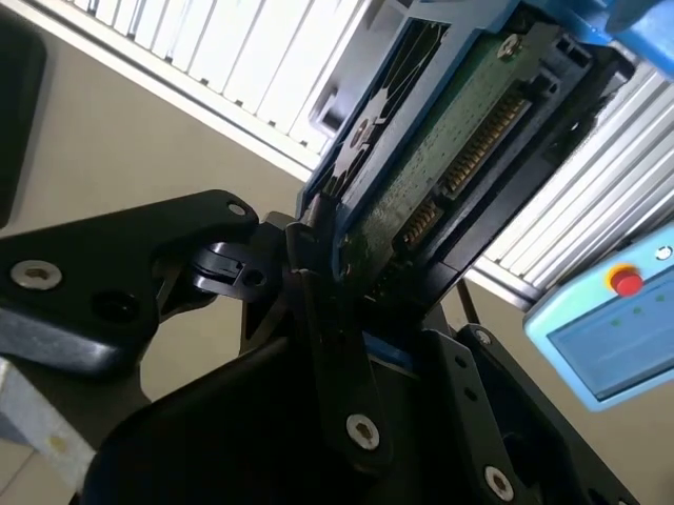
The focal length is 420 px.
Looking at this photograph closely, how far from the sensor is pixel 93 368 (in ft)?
0.207

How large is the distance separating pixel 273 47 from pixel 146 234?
15.29 inches

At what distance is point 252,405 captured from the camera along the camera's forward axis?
0.233 ft

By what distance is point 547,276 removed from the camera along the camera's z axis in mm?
522

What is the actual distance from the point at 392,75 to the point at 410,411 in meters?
0.119

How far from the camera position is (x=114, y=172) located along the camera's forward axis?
4.586 ft

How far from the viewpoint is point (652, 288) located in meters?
0.481

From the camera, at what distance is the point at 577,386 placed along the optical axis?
560 mm

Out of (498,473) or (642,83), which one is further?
(642,83)

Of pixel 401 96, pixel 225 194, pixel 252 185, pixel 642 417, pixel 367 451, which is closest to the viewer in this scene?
pixel 367 451

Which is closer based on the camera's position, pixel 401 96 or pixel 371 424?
pixel 371 424

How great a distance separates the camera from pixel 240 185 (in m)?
1.374

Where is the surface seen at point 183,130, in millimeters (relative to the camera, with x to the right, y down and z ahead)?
(-473, -373, 1301)

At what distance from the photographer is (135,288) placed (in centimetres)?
7.3

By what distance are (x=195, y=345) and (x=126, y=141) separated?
2.671 feet

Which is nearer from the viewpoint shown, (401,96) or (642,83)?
(401,96)

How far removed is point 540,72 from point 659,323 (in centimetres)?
56.2

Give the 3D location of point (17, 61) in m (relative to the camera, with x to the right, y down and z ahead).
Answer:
(-0.946, -0.562, 1.230)

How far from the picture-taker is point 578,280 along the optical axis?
0.479 meters

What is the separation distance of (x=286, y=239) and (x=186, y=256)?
3.2 cm

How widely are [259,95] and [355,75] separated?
104 mm

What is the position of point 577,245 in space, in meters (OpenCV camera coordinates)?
(0.291, -0.005, 0.496)

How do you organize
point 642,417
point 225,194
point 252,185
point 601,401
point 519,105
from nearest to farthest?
point 519,105, point 225,194, point 601,401, point 252,185, point 642,417
